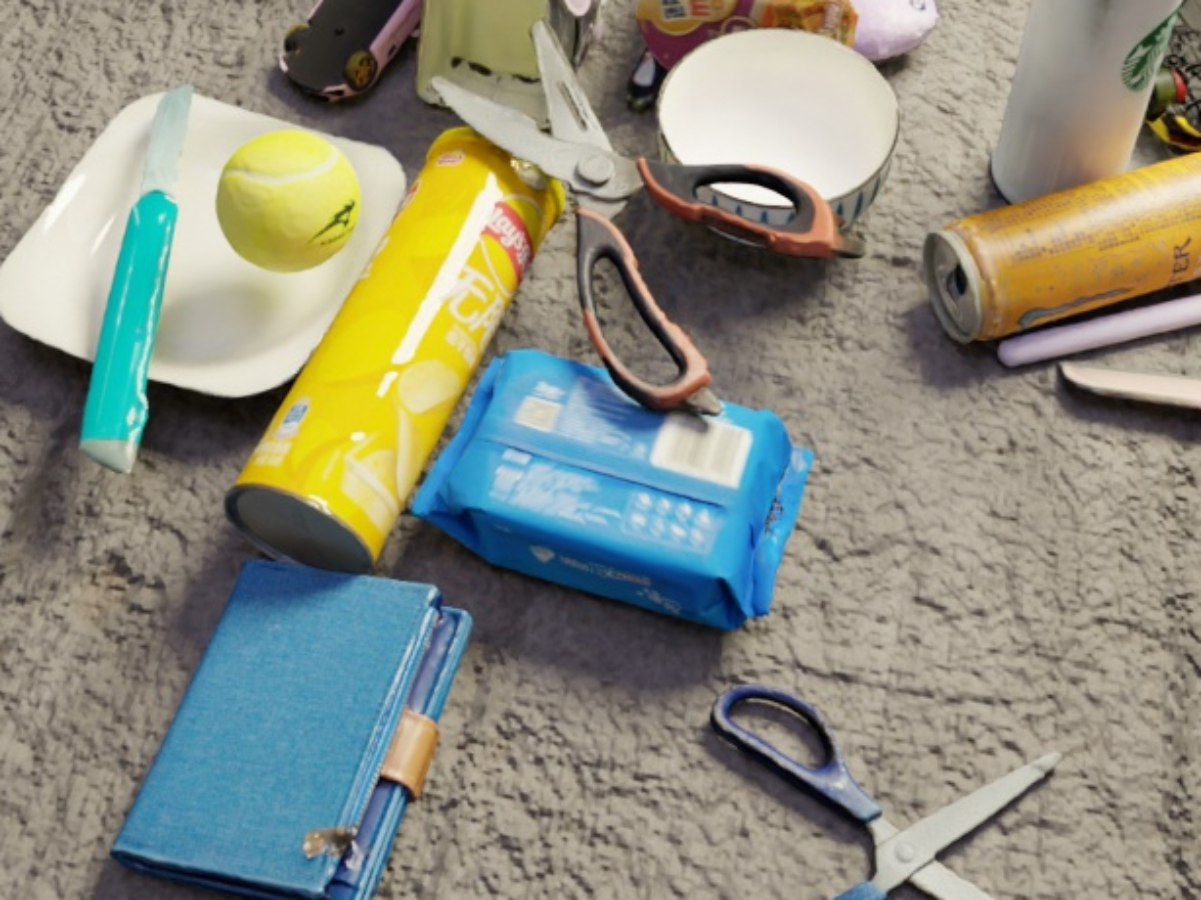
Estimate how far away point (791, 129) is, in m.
0.847
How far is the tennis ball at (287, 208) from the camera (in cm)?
82.0
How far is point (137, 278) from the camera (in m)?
0.824
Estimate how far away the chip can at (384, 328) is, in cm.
80.8
